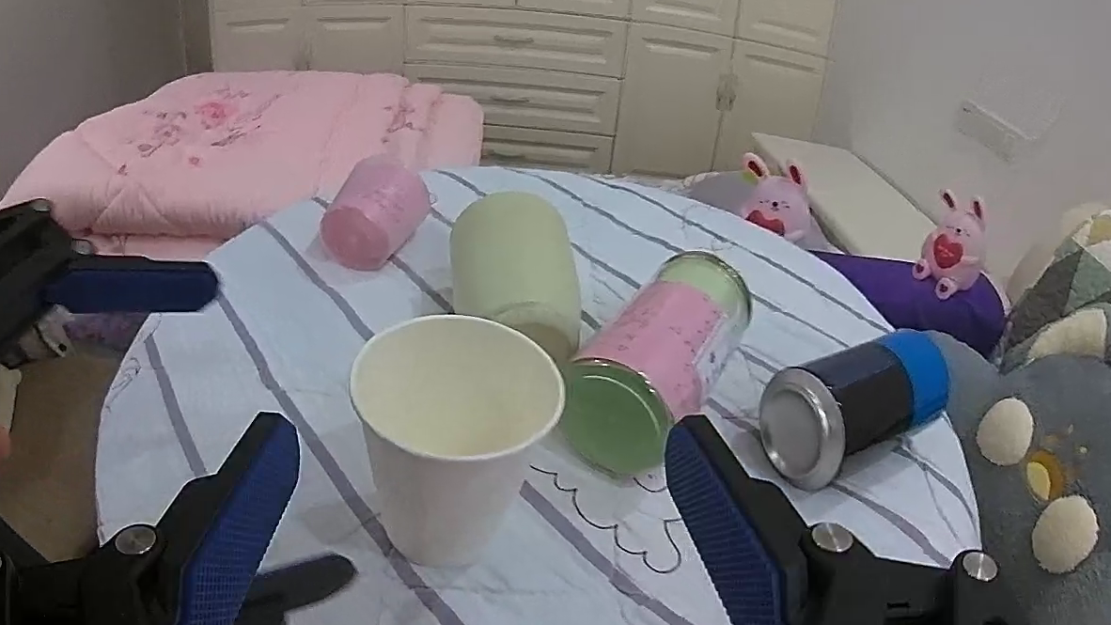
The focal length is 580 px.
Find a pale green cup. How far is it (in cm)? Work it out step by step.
Location: (514, 259)
Edges: (452, 281), (578, 276)
Apparent span = √((578 − 452)² + (281 − 276)²) = 126 px
True span ≈ 7.2 cm
Distance = focal length × true span ÷ apparent span = 580 × 7.2 ÷ 126 = 33.1 cm
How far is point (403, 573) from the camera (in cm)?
21.5
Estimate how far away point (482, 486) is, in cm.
18.0
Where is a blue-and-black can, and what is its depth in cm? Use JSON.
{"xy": [852, 396], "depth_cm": 23.3}
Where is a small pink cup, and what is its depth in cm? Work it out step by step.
Location: (373, 212)
Edges: (340, 264), (407, 166)
Apparent span = √((407 − 340)² + (264 − 166)²) = 119 px
True span ≈ 8.8 cm
Distance = focal length × true span ÷ apparent span = 580 × 8.8 ÷ 119 = 42.9 cm
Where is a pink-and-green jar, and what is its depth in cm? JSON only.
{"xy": [660, 353], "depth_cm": 25.2}
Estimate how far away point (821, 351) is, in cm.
35.1
